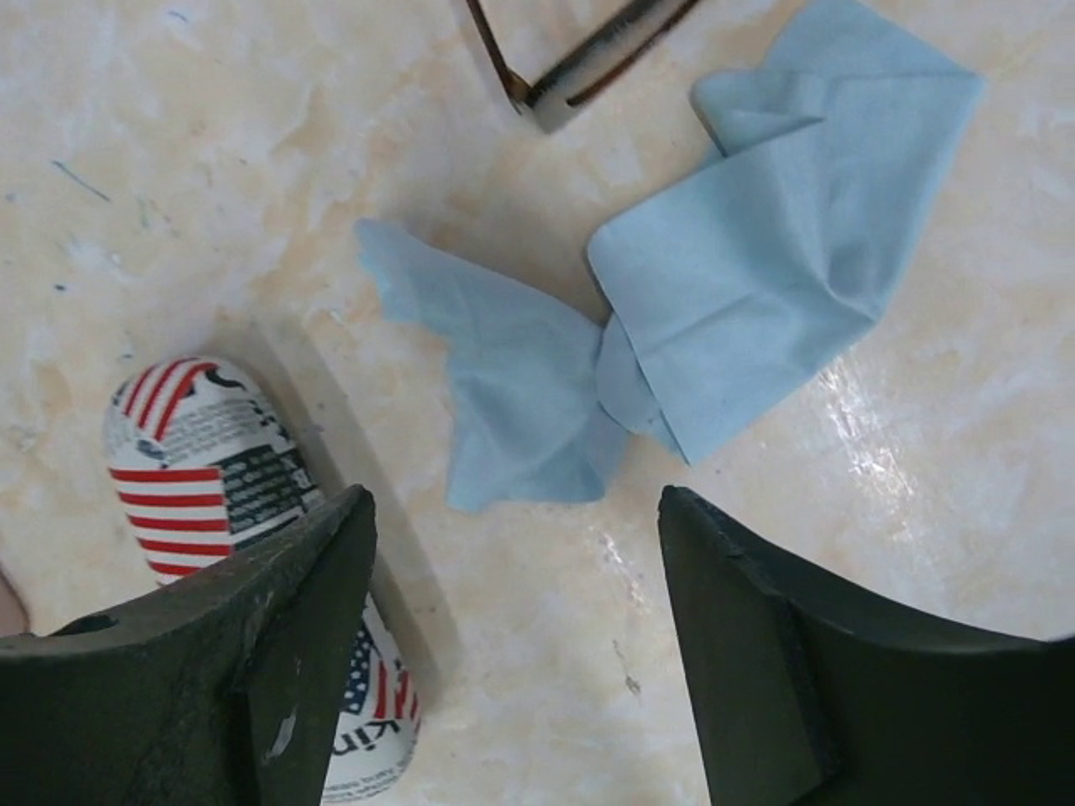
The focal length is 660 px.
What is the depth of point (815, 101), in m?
0.18
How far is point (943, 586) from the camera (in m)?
0.21
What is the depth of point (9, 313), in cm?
24.1
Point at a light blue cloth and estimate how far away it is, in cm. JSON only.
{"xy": [744, 276], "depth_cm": 19.4}
